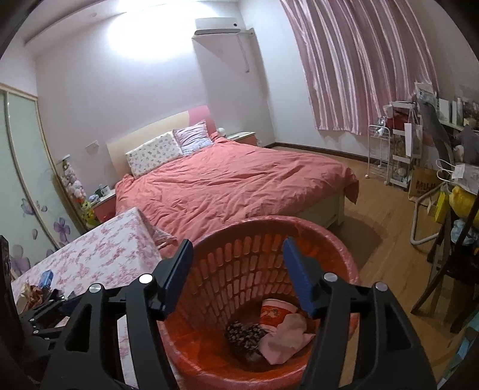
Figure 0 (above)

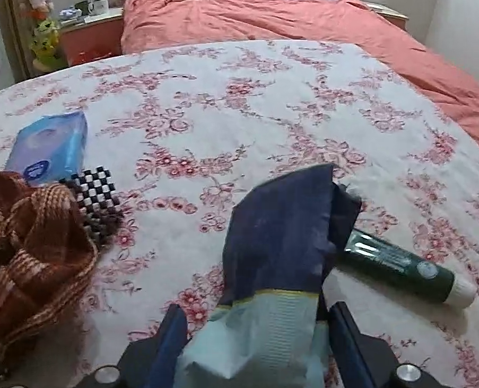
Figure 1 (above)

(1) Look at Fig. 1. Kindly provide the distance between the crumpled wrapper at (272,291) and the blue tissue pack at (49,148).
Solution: 0.157m.
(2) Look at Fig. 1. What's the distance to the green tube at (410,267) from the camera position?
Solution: 0.131m.
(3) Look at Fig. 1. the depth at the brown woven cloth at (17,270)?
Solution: 0.090m.
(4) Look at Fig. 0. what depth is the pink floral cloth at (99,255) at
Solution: 0.317m.
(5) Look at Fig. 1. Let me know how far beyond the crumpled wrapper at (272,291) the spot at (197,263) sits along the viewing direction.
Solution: 0.047m.
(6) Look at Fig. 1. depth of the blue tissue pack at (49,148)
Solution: 0.172m.
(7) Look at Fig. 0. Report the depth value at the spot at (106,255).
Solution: 0.310m.
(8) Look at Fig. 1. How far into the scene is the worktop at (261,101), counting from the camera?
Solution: 0.251m.
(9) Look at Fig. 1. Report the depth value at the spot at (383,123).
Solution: 0.239m.
